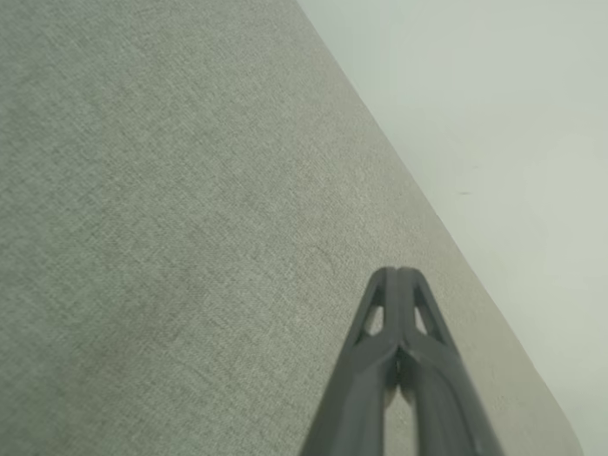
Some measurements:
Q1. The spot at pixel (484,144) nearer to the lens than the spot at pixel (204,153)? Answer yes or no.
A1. no

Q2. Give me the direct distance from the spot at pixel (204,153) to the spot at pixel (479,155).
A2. 0.480 meters

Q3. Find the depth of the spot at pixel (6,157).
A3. 0.161 meters

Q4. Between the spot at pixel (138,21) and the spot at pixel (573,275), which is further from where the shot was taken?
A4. the spot at pixel (573,275)

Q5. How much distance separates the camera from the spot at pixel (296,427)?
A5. 0.196 meters

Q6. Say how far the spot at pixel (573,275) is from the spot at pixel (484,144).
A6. 0.287 meters

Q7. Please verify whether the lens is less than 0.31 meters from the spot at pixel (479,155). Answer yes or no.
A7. no

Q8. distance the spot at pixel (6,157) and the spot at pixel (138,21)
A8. 0.115 meters

